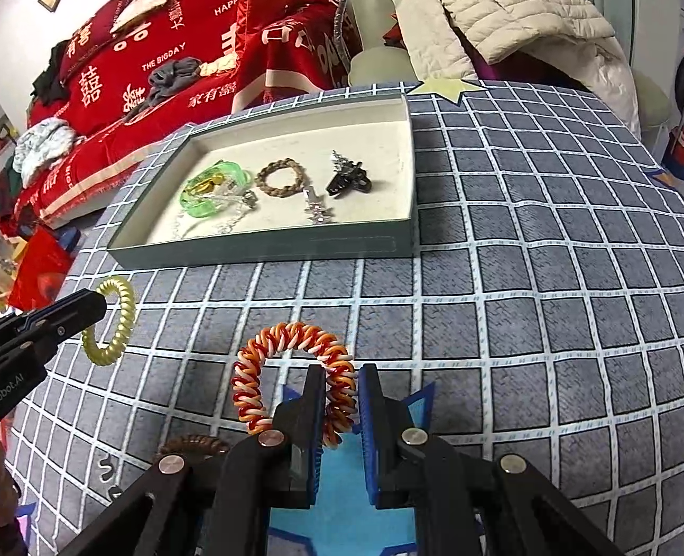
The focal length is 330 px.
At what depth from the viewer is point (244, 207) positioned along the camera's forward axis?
29.7cm

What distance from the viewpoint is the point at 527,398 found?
0.149m

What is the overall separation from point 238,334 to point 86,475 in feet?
0.608

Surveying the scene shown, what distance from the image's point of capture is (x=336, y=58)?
3.212ft

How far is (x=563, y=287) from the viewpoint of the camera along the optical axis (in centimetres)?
18.1

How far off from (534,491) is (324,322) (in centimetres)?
16.8

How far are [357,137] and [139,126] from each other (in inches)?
47.91

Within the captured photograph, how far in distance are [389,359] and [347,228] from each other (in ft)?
0.282

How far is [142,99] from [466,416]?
79.39 inches

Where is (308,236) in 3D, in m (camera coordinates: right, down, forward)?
(-0.023, -0.028, 0.217)

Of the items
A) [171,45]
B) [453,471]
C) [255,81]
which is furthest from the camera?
[171,45]

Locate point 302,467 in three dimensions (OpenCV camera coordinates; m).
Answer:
(-0.009, 0.043, 0.064)

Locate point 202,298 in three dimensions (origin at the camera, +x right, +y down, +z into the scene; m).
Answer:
(-0.111, 0.015, 0.244)

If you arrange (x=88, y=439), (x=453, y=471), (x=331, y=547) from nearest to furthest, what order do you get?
(x=453, y=471) < (x=331, y=547) < (x=88, y=439)

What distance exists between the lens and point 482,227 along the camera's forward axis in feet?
0.738

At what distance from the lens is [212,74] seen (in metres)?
1.144

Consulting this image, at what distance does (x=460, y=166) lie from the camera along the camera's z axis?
275mm

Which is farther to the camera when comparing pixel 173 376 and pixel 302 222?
pixel 302 222

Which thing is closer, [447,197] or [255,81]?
[447,197]

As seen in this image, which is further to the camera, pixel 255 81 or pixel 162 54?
pixel 162 54

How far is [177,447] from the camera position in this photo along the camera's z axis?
0.164 m

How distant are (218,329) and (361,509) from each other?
6.10 inches

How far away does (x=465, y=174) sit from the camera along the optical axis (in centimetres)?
26.6
